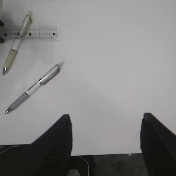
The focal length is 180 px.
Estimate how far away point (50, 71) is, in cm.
37.5
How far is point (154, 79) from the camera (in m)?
0.40
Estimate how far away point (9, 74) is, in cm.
37.7
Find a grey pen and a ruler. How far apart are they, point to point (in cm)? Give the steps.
Grey pen: at (33, 88), depth ~ 36.6 cm
Ruler: at (37, 31), depth ~ 39.6 cm
Gap across the image ~ 12.3 cm
Depth gap = 39.6 - 36.6 = 3.0 cm
Distance = sqrt(gap across the image**2 + depth gap**2) = sqrt(12.3**2 + 3.0**2) = 12.7 cm
